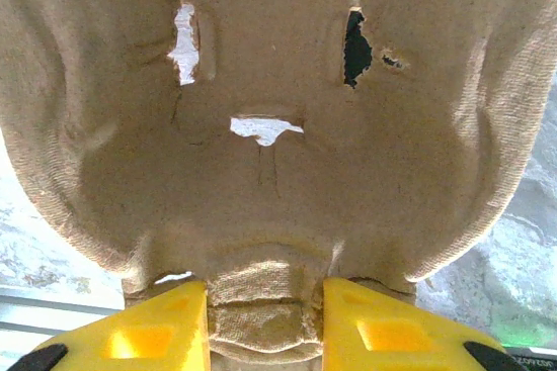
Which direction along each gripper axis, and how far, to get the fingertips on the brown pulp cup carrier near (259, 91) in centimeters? 0.1 centimetres to the left, 4.2 centimetres up and 3.1 centimetres forward.
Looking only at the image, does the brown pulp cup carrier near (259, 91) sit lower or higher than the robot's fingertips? Higher.
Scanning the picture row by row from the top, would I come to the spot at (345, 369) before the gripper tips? No.
